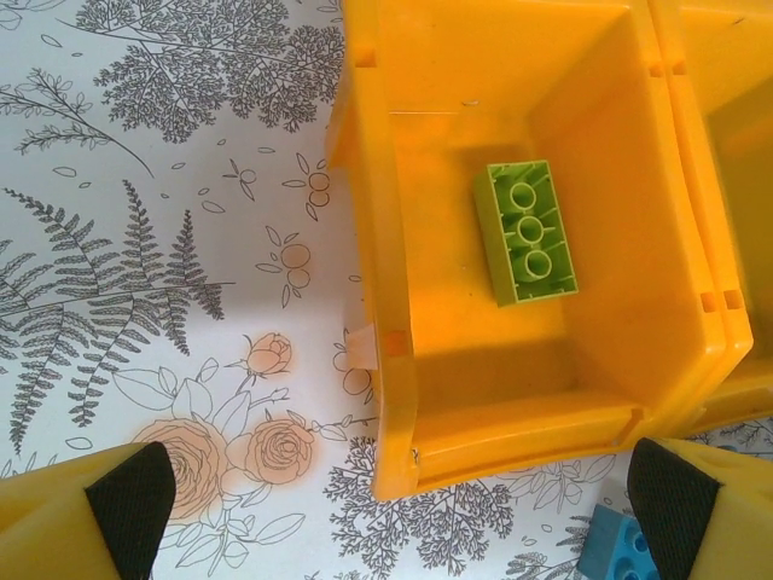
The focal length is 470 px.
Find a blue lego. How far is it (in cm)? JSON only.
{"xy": [616, 552], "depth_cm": 20.1}
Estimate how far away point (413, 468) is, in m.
0.161
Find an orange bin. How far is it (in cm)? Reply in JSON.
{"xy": [454, 87], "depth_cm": 20.8}
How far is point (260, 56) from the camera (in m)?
0.222
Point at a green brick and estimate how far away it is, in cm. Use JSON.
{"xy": [519, 214], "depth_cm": 21.5}
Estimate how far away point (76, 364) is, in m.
0.183
